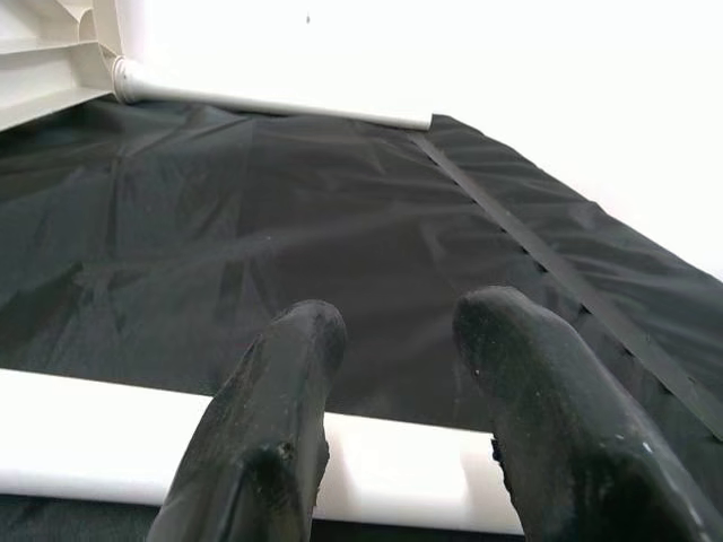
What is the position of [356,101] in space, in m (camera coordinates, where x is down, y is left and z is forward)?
(-0.206, 0.004, 0.576)

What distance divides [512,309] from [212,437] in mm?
55

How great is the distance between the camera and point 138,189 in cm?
27.7

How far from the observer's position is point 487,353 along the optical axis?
0.087m

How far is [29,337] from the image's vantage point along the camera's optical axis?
160 millimetres

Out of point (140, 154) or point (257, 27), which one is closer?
point (140, 154)

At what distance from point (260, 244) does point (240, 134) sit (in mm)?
203

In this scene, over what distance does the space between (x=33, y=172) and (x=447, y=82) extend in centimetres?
47.7

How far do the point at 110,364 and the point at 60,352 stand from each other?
18 millimetres

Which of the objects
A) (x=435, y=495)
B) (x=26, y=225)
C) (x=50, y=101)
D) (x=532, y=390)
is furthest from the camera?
(x=50, y=101)

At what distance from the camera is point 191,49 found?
20.51 inches

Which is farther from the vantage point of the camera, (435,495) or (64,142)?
(64,142)

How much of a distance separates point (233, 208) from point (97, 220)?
76 millimetres

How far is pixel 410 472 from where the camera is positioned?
118mm

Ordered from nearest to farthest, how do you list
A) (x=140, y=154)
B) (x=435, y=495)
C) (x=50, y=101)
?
(x=435, y=495) → (x=140, y=154) → (x=50, y=101)

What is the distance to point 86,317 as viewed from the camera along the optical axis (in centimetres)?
17.6

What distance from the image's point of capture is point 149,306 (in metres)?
0.188

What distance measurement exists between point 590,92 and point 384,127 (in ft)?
0.969

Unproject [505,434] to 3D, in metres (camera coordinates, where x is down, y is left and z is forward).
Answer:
(0.030, -0.025, 0.079)

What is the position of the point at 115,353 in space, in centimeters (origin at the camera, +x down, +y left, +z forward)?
(3.2, 8.7, 16.2)

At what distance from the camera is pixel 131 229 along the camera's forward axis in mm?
241

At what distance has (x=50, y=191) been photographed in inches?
9.90
